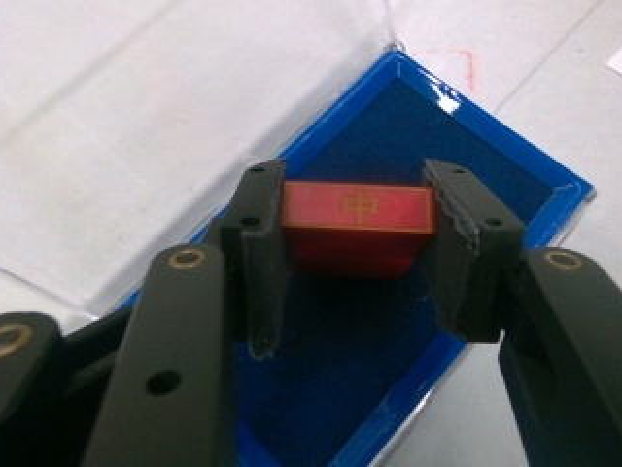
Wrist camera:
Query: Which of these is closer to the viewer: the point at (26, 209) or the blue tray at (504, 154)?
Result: the blue tray at (504, 154)
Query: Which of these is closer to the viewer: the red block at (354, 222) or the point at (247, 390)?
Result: the red block at (354, 222)
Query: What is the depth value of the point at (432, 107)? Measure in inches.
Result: 5.7 inches
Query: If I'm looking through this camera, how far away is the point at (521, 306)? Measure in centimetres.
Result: 7.4 centimetres
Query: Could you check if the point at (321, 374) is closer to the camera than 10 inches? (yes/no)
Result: yes
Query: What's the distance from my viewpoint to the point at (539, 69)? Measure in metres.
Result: 0.162 metres
